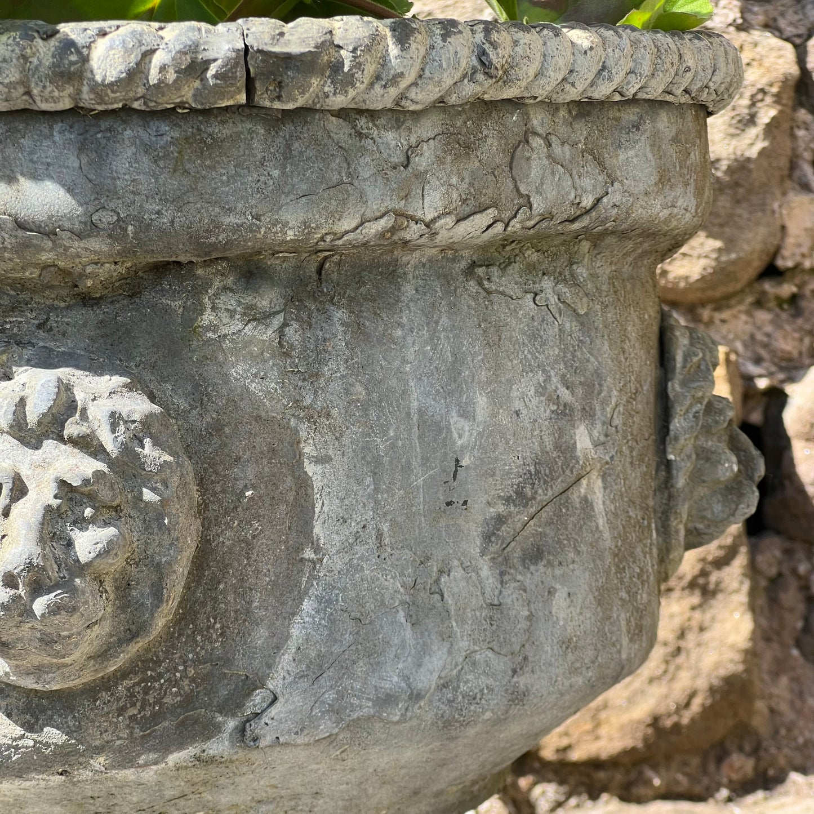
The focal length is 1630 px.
distance to the tan rock at <742, 180> minus distance to the spot at pixel <379, 426>	8 in
the spot at pixel <616, 663> z-depth	23 in
lens-to-spot at pixel <4, 416> distance	20 in
real distance the tan rock at <742, 180> to the spot at pixel <379, 426>	11 in
3D distance between the spot at pixel <160, 288> and the spot at pixel <616, 663>	8 in
the spot at pixel <160, 288> camera range	21 in
